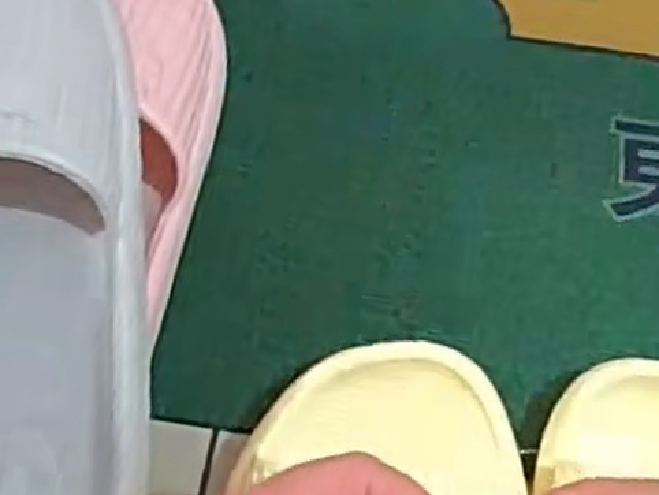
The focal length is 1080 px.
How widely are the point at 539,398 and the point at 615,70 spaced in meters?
0.167

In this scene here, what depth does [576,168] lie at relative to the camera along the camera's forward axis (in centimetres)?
46.2

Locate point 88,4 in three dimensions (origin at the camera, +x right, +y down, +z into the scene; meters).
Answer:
(-0.084, -0.085, 0.374)

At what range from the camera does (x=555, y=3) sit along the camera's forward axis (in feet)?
1.655

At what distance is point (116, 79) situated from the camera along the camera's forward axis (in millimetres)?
374

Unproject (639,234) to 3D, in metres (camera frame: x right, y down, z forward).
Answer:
(0.129, -0.006, 0.449)

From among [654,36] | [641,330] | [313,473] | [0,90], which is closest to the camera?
[313,473]

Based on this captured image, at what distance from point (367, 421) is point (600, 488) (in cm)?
11.3

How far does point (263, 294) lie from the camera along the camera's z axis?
0.421 metres

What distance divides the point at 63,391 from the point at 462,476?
0.446 feet

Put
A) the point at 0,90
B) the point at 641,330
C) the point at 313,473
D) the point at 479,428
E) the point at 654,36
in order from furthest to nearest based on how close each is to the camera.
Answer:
the point at 654,36 → the point at 641,330 → the point at 479,428 → the point at 0,90 → the point at 313,473

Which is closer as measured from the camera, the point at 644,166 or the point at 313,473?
the point at 313,473

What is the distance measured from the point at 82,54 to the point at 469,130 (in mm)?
179

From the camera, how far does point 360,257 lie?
43.4cm

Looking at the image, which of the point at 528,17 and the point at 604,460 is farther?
the point at 528,17

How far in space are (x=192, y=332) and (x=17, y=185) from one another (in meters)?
0.092

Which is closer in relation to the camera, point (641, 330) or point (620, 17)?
point (641, 330)

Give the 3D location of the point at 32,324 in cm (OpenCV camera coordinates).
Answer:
(-9.8, 2.5, 36.0)

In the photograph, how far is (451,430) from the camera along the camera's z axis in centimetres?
37.9

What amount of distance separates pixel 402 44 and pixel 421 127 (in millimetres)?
46

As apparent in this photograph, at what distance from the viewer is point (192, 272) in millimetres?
425

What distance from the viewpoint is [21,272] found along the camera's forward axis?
360 mm

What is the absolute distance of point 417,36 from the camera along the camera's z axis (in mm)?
490
